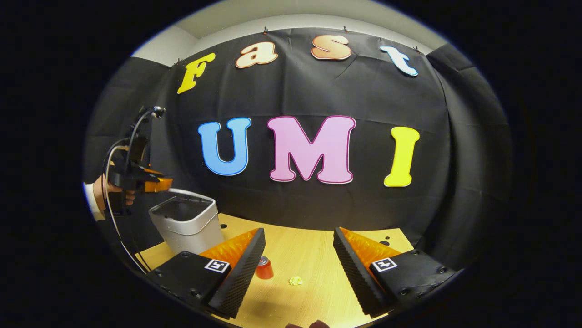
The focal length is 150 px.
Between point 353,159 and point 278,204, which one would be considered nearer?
point 353,159

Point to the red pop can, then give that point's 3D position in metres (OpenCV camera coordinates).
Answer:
(263, 269), at (-0.093, 0.350, 0.335)

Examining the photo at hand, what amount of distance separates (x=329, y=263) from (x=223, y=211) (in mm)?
695

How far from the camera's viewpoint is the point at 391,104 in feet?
1.492

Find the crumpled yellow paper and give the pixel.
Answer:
[295,281]

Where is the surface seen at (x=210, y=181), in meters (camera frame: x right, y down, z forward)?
(-0.475, 0.084, 0.725)

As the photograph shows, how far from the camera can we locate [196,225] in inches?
11.66

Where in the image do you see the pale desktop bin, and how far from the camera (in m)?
[187, 225], 0.272 m

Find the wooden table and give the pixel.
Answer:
[318, 282]

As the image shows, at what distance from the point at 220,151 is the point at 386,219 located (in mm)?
934

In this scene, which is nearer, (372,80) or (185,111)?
(372,80)

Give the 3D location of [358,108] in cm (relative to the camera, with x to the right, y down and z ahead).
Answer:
(25.5, -27.2, 49.4)

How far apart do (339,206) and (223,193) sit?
614 mm

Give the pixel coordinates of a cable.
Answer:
[119,237]

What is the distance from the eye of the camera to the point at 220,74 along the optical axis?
0.554m

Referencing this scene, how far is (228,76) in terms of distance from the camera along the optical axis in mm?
559

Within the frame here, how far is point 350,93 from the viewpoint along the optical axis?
19.18 inches

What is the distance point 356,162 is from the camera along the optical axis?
0.544m

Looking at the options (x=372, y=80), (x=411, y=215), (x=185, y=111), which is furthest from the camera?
(x=185, y=111)

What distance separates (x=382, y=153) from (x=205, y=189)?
3.135 ft

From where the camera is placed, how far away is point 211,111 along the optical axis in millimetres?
612

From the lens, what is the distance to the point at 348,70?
1.521 ft
